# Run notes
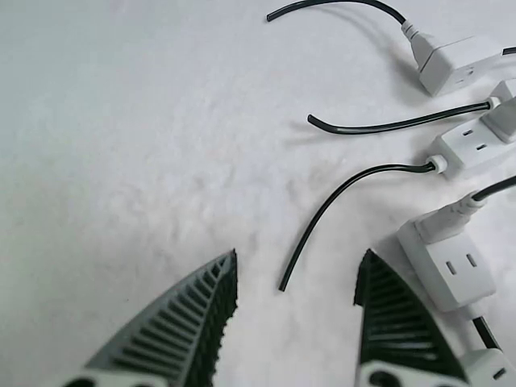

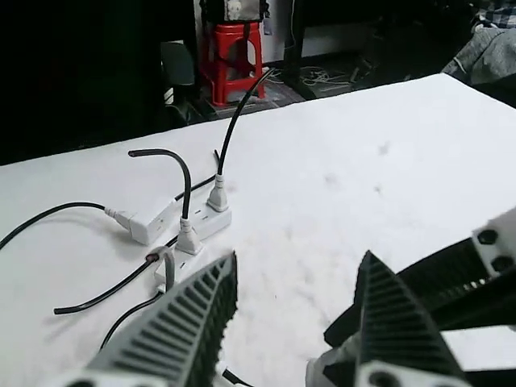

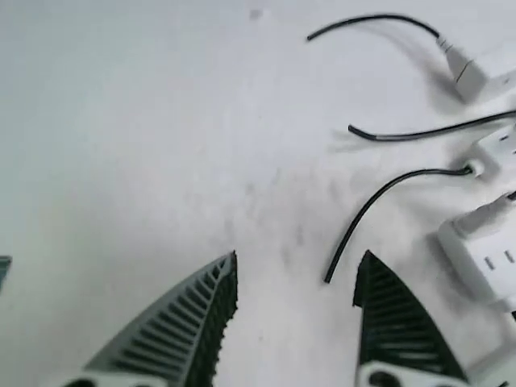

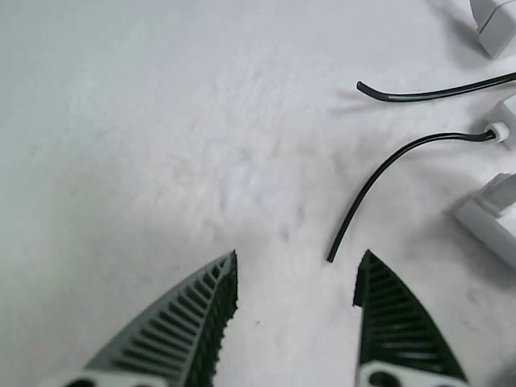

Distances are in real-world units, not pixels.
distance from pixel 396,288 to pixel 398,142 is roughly 4.5 inches
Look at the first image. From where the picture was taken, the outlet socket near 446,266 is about 6.7 inches away.
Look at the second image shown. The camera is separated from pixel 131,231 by 13.1 inches.
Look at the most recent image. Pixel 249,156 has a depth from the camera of 7.8 inches.
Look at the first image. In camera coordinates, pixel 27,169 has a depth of 8.1 inches.
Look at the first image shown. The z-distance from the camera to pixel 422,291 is 7.1 inches.
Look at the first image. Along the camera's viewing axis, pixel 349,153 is 8.3 inches out.
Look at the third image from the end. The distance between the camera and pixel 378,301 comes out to 4.0 inches.
